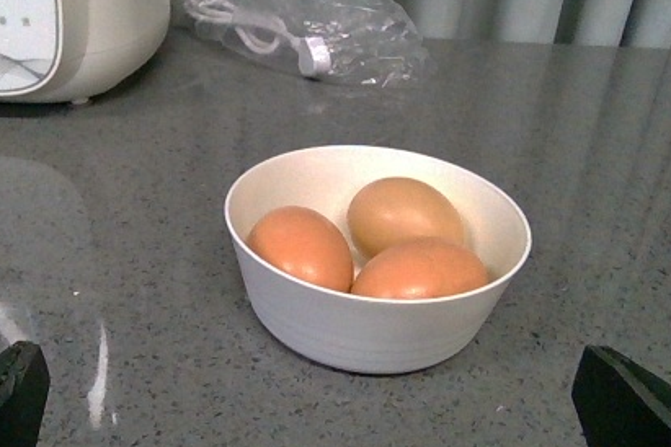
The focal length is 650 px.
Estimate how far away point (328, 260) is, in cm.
24.6
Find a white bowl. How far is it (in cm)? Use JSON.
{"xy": [348, 331], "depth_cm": 22.4}
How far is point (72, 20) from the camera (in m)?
0.412
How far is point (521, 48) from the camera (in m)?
0.636
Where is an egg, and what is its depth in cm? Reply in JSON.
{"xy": [297, 240], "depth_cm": 25.0}
